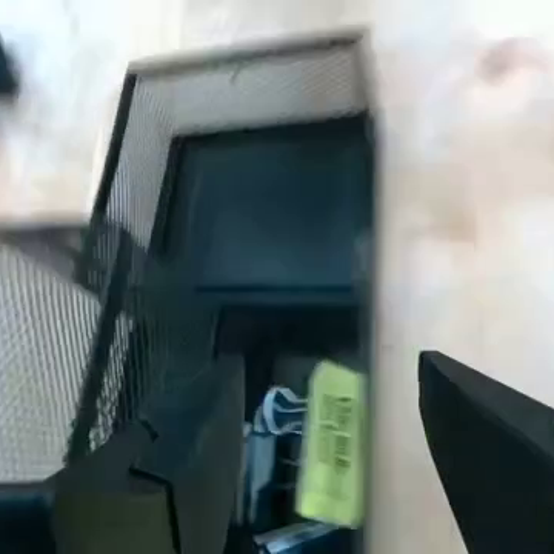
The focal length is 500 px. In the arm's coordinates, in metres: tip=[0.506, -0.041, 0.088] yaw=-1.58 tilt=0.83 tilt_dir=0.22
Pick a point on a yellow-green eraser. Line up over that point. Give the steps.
Yellow-green eraser: pixel (330, 476)
Spot straight below the gripper: (364, 429)
Gap right in the picture ≈ -0.009 m
Gap up in the picture ≈ -0.017 m
Picture right, in the arm's axes = (cos(yaw), sin(yaw)) = (cos(-1.58), sin(-1.58)) = (-0.009, -1.000)
Picture up, in the arm's axes = (-sin(yaw), cos(yaw)) = (1.000, -0.009)
Move = gap right × picture right + gap up × picture up = -0.009 × (-0.009, -1.000) + (-0.017) × (1.000, -0.009) = (-0.017, 0.009) m
Target = tip + move = (0.506, -0.041) + (-0.017, 0.009) = (0.489, -0.032) m
Distance to move = √((-0.017)² + 0.009²) = 0.019 m
Lined up before moving (within 0.02 m)? 0.019 < 0.02, so yes
